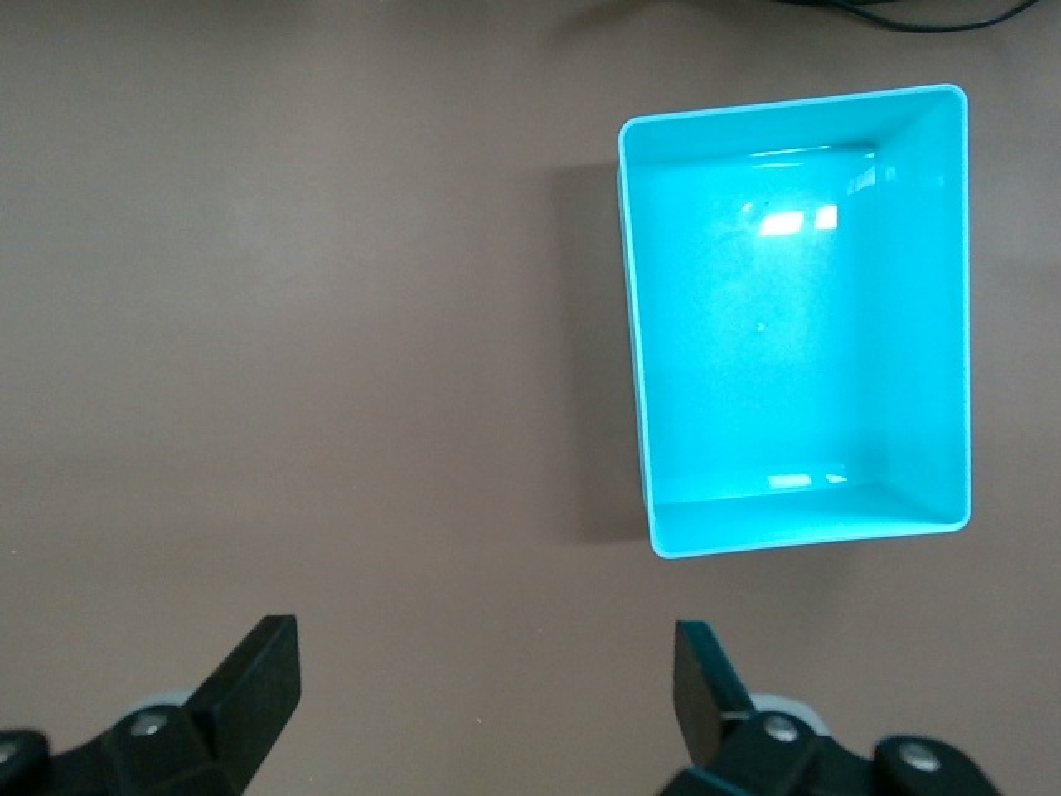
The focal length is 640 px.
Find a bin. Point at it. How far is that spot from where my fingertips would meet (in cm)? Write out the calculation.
Where the fingertips would meet: at (492, 634), depth: about 16.4 cm
Bin: at (796, 315), depth: about 55.9 cm
Forward = object depth - fingertip depth = 55.9 - 16.4 = 39.5 cm
Right of the fingertips: about 24.0 cm
Down from the fingertips: about -13.4 cm
Distance = sqrt(forward^2 + right^2 + down^2) = sqrt(39.5^2 + 24.0^2 + (-13.4)^2) = 48.1 cm
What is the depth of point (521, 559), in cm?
59.2
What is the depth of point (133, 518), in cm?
59.3
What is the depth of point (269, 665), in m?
0.134
